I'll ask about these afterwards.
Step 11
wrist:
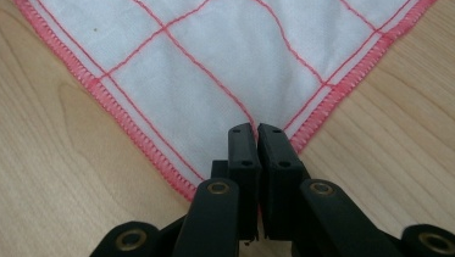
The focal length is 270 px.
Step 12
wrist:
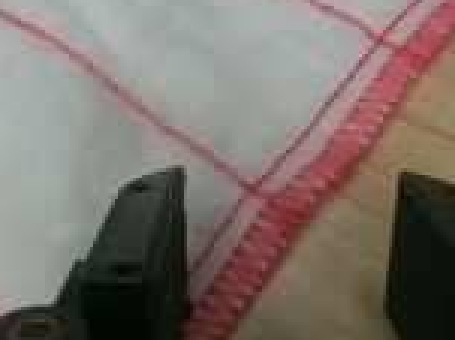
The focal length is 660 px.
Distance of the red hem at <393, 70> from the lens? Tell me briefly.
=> Close to 5 in.
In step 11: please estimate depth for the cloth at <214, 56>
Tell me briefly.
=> Around 5 in.
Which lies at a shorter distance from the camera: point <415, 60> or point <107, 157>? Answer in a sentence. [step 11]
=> That's point <107, 157>.
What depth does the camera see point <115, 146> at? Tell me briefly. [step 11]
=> Estimated at 4 in.
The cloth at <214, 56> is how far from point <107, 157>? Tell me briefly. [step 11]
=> Estimated: 3 in.
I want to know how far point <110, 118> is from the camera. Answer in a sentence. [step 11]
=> I'd say 5 in.
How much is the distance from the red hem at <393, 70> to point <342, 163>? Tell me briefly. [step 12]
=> Straight line: 1 in.
